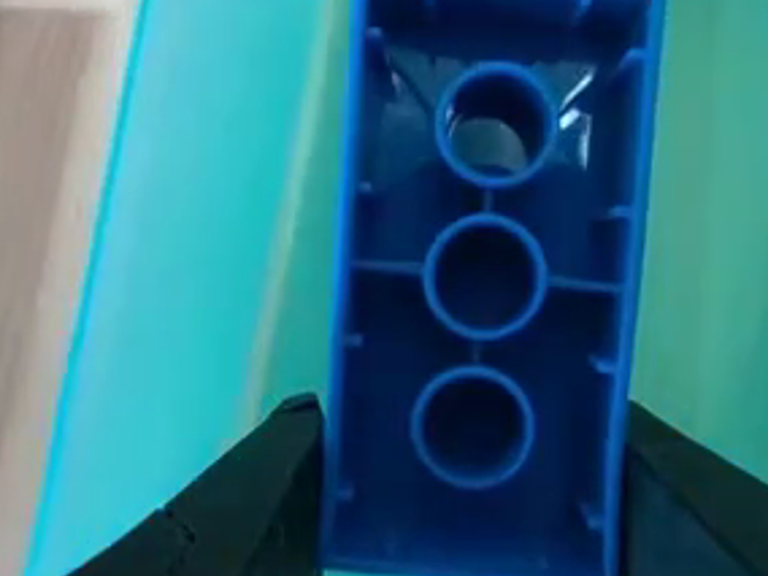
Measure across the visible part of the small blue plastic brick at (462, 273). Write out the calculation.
Real span ≈ 3.1 cm
Opposite edges: (338, 264), (637, 287)
Span in the image = √((637 - 338)² + (287 - 264)²) = 300 px
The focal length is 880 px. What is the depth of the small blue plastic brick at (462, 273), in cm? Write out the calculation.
Distance from the camera = focal length × real span / span in the image = 880 × 3.1 / 300 = 9.1 cm
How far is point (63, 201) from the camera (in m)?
0.199
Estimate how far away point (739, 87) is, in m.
0.172
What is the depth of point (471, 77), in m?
0.089
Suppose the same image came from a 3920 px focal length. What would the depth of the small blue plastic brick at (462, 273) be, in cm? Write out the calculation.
Distance from the camera = focal length × real span / span in the image = 3920 × 3.1 / 300 = 40.5 cm
